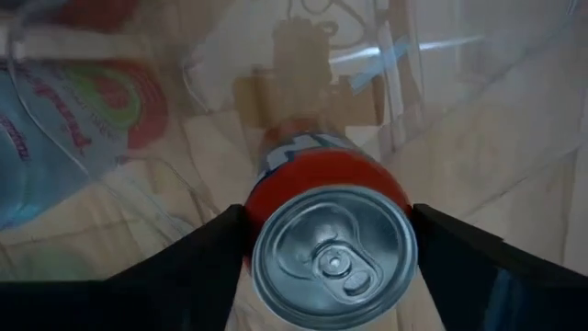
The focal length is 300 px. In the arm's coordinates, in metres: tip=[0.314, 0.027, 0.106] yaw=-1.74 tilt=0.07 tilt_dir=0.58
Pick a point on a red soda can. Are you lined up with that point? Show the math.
Red soda can: at (333, 256)
Spot straight below the gripper: (323, 220)
Offset right in the image: about 0.003 m
Offset up in the image: about -0.005 m
Image right, in the arm's axes = (cos(yaw), sin(yaw)) = (cos(-1.74), sin(-1.74)) = (-0.168, -0.986)
Image up, in the arm's axes = (-sin(yaw), cos(yaw)) = (0.986, -0.168)
Move = offset right * image right + offset up * image up = 0.003 * (-0.168, -0.986) + (-0.005) * (0.986, -0.168) = (-0.005, -0.002) m
Goal = tip + move = (0.314, 0.027) + (-0.005, -0.002) = (0.309, 0.025) m
Distance to move = sqrt((-0.005)^2 + (-0.002)^2) = 0.005 m
Lined up (within 0.02 m)? 0.005 < 0.02, so yes
